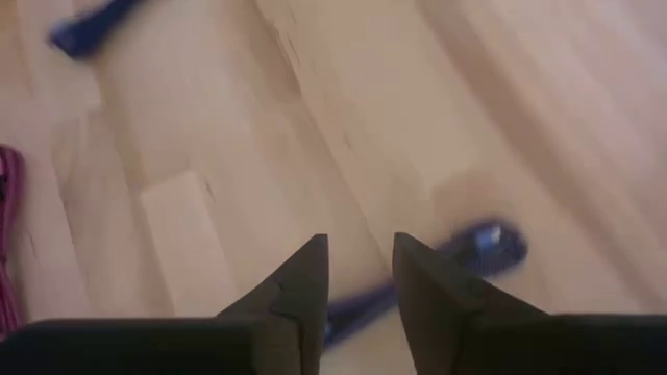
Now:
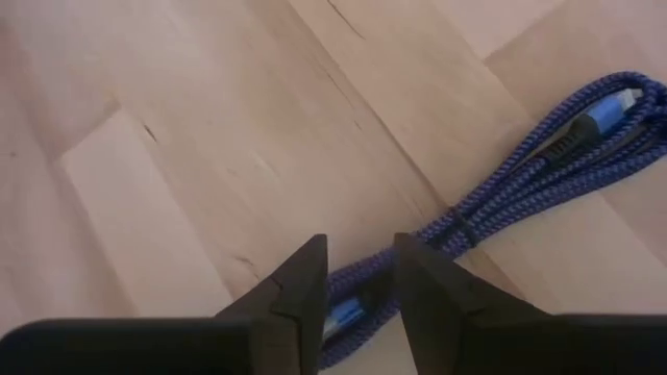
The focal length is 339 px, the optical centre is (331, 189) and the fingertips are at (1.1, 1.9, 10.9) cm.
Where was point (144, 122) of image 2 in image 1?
[206, 180]
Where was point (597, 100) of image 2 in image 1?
[480, 232]
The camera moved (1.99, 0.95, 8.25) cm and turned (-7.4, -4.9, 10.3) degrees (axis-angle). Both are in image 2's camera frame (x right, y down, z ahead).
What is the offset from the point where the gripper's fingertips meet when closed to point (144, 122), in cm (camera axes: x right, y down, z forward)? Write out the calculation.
Same point in image 1: (206, 180)
Lens distortion: small
Corrected for the turn = (206, 180) rotated by (7.4, 4.9, -10.3) degrees = (234, 156)
Parallax in x = 234 − 144 = 90 px
Pixels from centre = 234 − 331 = -97 px
Depth = (focal length × move right − pixels from centre × move ahead) / parallax = (339 × 1.99 − (-97) × 8.25) / 90 = (674.61 − (-800.25)) / 90 = 1474.86 / 90 = 16.4 cm
Right of the camera = (x − centre x) × depth / focal length = (144 − 331) × 16.4 / 339 = -9.0 cm
Down from the camera = (y − centre y) × depth / focal length = (122 − 189) × 16.4 / 339 = -3.2 cm
From the fingertips = (right, down, depth) − fingertips = (-9.0, -3.2, 16.4) − (1.1, 1.9, 10.9) = (-10.1, -5.1, 5.5) cm
Is that point where the fingertips would close? no
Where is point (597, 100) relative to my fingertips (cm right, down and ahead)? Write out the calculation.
Same point in image 1: (480, 232)
Lens distortion: small
Corrected for the turn = (480, 232) rotated by (7.4, 4.9, -10.3) degrees = (517, 158)
Parallax in x = 517 − 597 = -80 px
Pixels from centre = 517 − 331 = 186 px
Depth = (focal length × move right − pixels from centre × move ahead) / parallax = (339 × 1.99 − 186 × 8.25) / (-80) = (674.61 − 1534.5) / (-80) = -859.89 / (-80) = 10.7 cm
Right of the camera = (x − centre x) × depth / focal length = (597 − 331) × 10.7 / 339 = 8.4 cm
Down from the camera = (y − centre y) × depth / focal length = (100 − 189) × 10.7 / 339 = -2.8 cm
From the fingertips = (right, down, depth) − fingertips = (8.4, -2.8, 10.7) − (1.1, 1.9, 10.9) = (7.3, -4.7, -0.2) cm
Is that point where the fingertips would close? no
